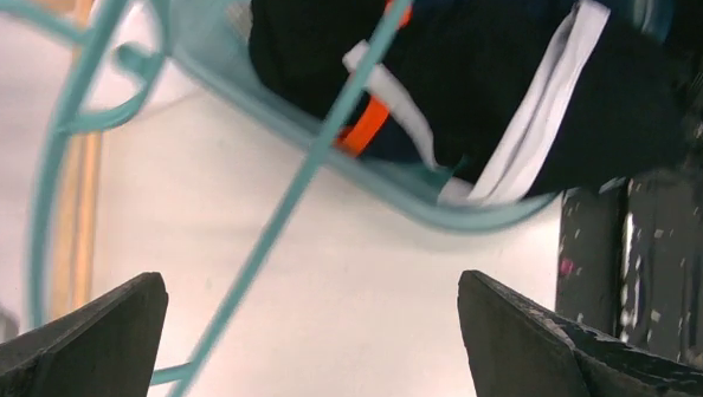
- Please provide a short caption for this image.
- Gripper beside a teal container of dark fabric
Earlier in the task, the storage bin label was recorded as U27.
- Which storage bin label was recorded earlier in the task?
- U27
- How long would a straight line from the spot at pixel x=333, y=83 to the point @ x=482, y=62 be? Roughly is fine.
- around 129 mm
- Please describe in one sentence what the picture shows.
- Two dark gripper fingers are positioned over a white surface, near a teal basket-like container with a raised handle that holds dark fabric with white and orange stripes.
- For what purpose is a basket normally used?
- Holding and carrying items
